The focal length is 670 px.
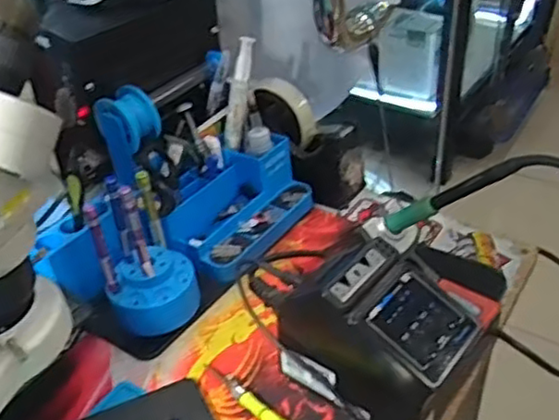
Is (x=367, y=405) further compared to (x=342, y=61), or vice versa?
(x=342, y=61)

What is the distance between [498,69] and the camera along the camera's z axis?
5.677ft

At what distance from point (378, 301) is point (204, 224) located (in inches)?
10.12

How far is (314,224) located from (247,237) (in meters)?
0.081

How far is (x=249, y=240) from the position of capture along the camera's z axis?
63.6 centimetres

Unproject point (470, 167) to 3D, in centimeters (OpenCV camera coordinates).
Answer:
(56.3, -12.3, 197.6)

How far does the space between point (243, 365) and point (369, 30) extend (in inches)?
14.33

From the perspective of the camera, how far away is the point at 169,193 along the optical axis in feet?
2.028

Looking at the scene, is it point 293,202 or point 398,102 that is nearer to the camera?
point 293,202

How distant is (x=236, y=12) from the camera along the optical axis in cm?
77.2

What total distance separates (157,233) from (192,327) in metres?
0.087

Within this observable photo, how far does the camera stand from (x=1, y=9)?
0.388 m

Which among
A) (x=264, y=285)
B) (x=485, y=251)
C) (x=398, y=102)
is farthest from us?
(x=398, y=102)

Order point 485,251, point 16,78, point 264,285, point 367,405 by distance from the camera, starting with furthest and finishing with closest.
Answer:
point 485,251 → point 264,285 → point 367,405 → point 16,78

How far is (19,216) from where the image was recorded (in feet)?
1.342

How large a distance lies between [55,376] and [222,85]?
0.311 metres

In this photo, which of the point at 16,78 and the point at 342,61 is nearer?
the point at 16,78

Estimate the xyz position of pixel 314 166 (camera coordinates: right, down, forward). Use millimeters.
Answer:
(40, -49, 773)

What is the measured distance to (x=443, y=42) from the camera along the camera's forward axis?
176.8 centimetres

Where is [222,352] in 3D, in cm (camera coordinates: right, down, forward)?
(-4.7, 11.9, 55.6)

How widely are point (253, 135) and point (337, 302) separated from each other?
276 millimetres

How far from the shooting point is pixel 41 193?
1.407 ft

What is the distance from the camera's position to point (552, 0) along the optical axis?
2032 millimetres
